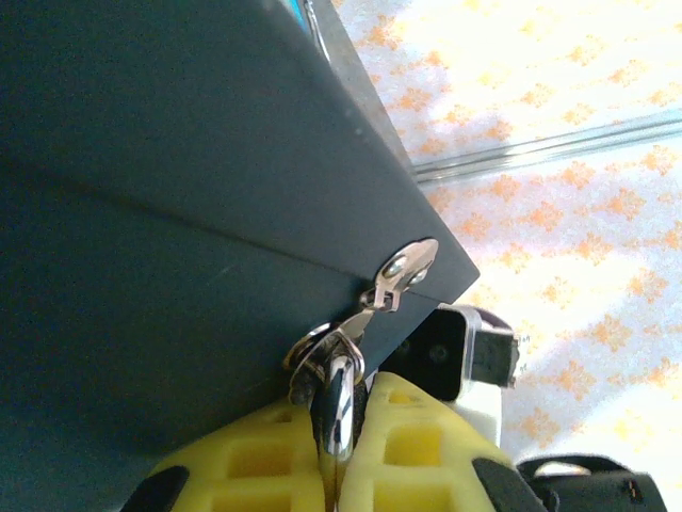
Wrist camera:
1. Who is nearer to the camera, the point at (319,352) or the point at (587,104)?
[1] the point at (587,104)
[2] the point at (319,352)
2
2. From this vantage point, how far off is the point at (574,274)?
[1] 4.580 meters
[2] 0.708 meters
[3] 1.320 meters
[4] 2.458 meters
2
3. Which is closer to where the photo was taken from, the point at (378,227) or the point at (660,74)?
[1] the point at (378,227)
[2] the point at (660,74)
1
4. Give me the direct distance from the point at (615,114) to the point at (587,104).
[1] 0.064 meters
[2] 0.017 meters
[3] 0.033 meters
1
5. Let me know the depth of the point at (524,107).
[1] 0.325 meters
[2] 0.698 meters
2
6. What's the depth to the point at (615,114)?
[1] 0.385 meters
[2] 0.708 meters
2
